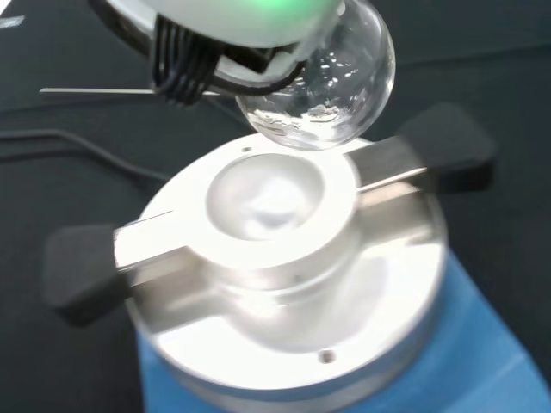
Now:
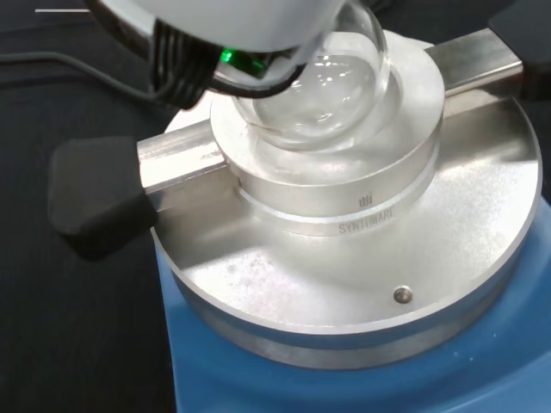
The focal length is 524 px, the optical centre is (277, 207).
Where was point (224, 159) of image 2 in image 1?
[186, 245]
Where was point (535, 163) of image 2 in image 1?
[437, 244]
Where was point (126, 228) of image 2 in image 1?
[103, 301]
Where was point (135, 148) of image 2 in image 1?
[111, 236]
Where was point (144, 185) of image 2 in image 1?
[118, 266]
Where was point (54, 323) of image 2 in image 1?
[47, 378]
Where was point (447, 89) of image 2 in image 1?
[362, 185]
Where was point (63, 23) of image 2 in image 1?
[66, 102]
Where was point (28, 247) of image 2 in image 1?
[27, 308]
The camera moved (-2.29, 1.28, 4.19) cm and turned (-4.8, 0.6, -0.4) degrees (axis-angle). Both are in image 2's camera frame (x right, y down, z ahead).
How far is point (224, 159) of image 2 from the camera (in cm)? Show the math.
Match in image 1: (186, 245)
Lens distortion: small
With the camera's turn undone = (186, 245) rotated by (4.8, -0.6, 0.4) degrees = (180, 200)
Disparity in x = 180 − 224 = -44 px
Pixels from centre = 180 − 277 = -97 px
Depth = (focal length × move right − pixels from centre × move ahead) ÷ disparity = (524 × (-2.29) − (-97) × 4.19) ÷ (-44) = (-1199.96 − (-406.43)) ÷ (-44) = -793.53 ÷ (-44) = 18.0 cm
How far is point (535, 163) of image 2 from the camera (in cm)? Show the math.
Match in image 1: (437, 244)
Lens distortion: small
With the camera's turn undone = (437, 244) rotated by (4.8, -0.6, 0.4) degrees = (431, 201)
Disparity in x = 431 − 535 = -104 px
Pixels from centre = 431 − 277 = 154 px
Depth = (focal length × move right − pixels from centre × move ahead) ÷ disparity = (524 × (-2.29) − 154 × 4.19) ÷ (-104) = (-1199.96 − 645.26) ÷ (-104) = -1845.22 ÷ (-104) = 17.7 cm
